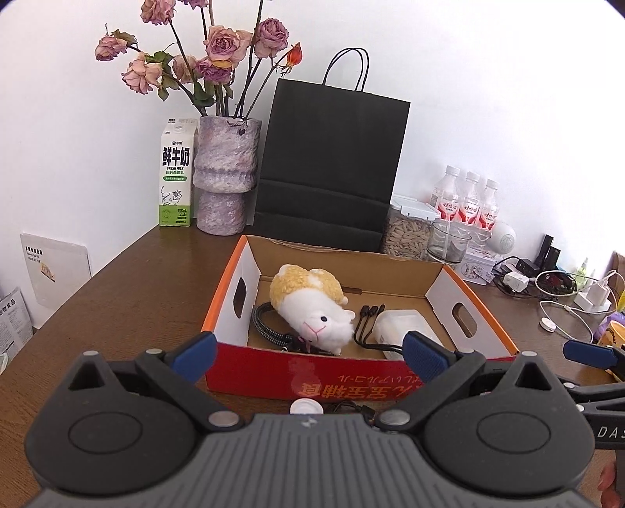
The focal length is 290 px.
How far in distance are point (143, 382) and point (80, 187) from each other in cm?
87.6

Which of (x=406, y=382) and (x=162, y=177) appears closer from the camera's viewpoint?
(x=406, y=382)

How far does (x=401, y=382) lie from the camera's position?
9.73 inches

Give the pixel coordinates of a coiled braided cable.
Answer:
(262,328)

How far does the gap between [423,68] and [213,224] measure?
0.58 m

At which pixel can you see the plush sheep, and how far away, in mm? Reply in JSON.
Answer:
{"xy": [313, 307], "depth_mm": 299}

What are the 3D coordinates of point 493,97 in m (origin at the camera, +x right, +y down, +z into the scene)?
(0.452, -0.404, 0.530)

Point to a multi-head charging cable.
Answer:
(373, 310)

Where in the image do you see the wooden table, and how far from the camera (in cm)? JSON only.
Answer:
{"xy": [117, 297], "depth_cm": 34.2}

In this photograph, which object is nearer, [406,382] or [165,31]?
[406,382]

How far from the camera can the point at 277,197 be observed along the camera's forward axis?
0.55 metres

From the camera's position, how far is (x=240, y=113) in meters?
0.48

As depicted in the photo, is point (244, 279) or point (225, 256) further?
point (225, 256)

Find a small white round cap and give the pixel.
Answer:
(307, 408)

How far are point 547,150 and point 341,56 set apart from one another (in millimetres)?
613

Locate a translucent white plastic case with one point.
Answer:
(402, 328)

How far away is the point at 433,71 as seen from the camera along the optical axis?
520mm

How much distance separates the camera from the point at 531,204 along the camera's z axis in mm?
639

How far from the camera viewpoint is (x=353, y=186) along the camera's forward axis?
1.752ft

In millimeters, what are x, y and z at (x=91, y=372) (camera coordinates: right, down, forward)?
(-72, 37, 71)

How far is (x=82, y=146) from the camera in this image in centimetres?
59.1

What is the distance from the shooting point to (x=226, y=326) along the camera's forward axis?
26.8 centimetres

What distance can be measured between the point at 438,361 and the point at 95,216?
2.980 feet
